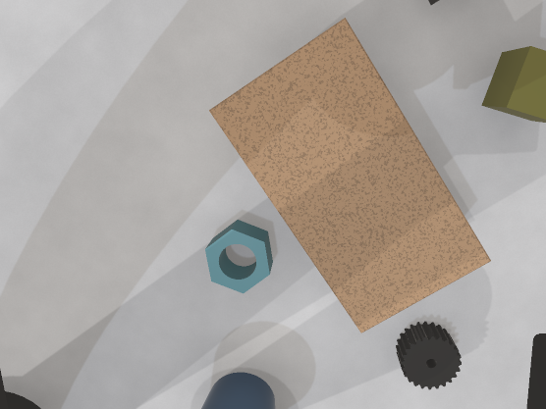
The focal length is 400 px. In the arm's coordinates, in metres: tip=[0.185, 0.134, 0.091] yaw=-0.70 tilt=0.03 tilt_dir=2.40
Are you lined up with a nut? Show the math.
Nut: at (233, 271)
Going straight down, the gripper lands at: (295, 207)
Gap right in the picture ≈ -0.045 m
Gap up in the picture ≈ -0.056 m
Picture right, in the arm's axes = (cos(yaw), sin(yaw)) = (cos(-0.70), sin(-0.70)) = (0.765, -0.644)
Picture up, in the arm's axes = (-sin(yaw), cos(yaw)) = (0.644, 0.765)
Move = gap right × picture right + gap up × picture up = -0.045 × (0.765, -0.644) + (-0.056) × (0.644, 0.765) = (-0.070, -0.014) m
Goal = tip + move = (0.185, 0.134) + (-0.070, -0.014) = (0.115, 0.120) m
Length of the move = √((-0.070)² + (-0.014)²) = 0.071 m
Lined up (within 0.02 m)? 0.071 ≥ 0.02, so no
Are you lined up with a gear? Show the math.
Gear: at (428, 355)
Going straight down, the gripper lands at: (295, 207)
Gap right in the picture ≈ 0.084 m
Gap up in the picture ≈ -0.116 m
Picture right, in the arm's axes = (cos(yaw), sin(yaw)) = (cos(-0.70), sin(-0.70)) = (0.765, -0.644)
Picture up, in the arm's axes = (-sin(yaw), cos(yaw)) = (0.644, 0.765)
Move = gap right × picture right + gap up × picture up = 0.084 × (0.765, -0.644) + (-0.116) × (0.644, 0.765) = (-0.010, -0.143) m
Goal = tip + move = (0.185, 0.134) + (-0.010, -0.143) = (0.175, -0.009) m
Length of the move = √((-0.010)² + (-0.143)²) = 0.143 m
Lined up (within 0.02 m)? 0.143 ≥ 0.02, so no
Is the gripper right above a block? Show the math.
Block: at (535, 84)
Going straight down, the gripper lands at: (295, 207)
Gap right in the picture ≈ 0.131 m
Gap up in the picture ≈ 0.060 m
Picture right, in the arm's axes = (cos(yaw), sin(yaw)) = (cos(-0.70), sin(-0.70)) = (0.765, -0.644)
Picture up, in the arm's axes = (-sin(yaw), cos(yaw)) = (0.644, 0.765)
Move = gap right × picture right + gap up × picture up = 0.131 × (0.765, -0.644) + 0.060 × (0.644, 0.765) = (0.139, -0.038) m
Goal = tip + move = (0.185, 0.134) + (0.139, -0.038) = (0.324, 0.096) m
Length of the move = √(0.139² + (-0.038)²) = 0.144 m
Lined up (within 0.02 m)? 0.144 ≥ 0.02, so no
